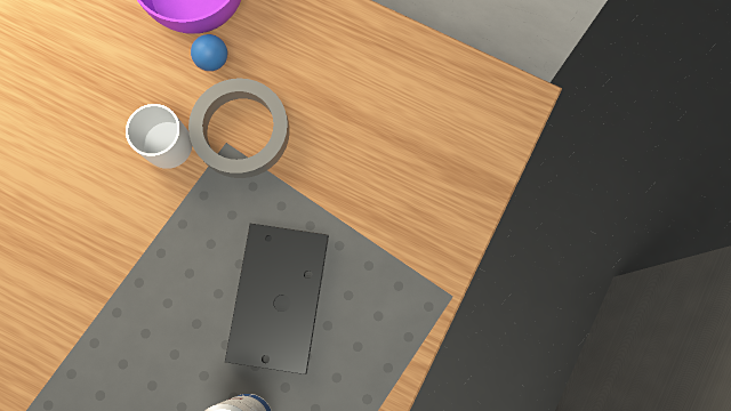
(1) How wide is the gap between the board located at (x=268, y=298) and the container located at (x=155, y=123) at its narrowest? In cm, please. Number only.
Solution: 10
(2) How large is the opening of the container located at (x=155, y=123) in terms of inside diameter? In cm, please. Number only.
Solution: 5
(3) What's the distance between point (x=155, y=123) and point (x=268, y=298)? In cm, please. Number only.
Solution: 23
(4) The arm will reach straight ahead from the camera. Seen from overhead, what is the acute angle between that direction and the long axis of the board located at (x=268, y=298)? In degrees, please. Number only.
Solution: 10
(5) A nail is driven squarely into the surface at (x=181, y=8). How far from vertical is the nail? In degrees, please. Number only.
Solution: 0
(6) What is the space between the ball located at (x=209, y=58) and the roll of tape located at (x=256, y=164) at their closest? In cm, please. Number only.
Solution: 2
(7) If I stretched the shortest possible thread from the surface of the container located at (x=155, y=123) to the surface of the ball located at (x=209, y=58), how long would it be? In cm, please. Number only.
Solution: 6
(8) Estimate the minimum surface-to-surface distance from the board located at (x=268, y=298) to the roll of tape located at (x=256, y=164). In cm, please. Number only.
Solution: 5
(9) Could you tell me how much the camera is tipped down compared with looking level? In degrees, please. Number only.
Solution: 79
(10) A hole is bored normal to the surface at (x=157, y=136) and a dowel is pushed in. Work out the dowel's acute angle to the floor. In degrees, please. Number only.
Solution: 90
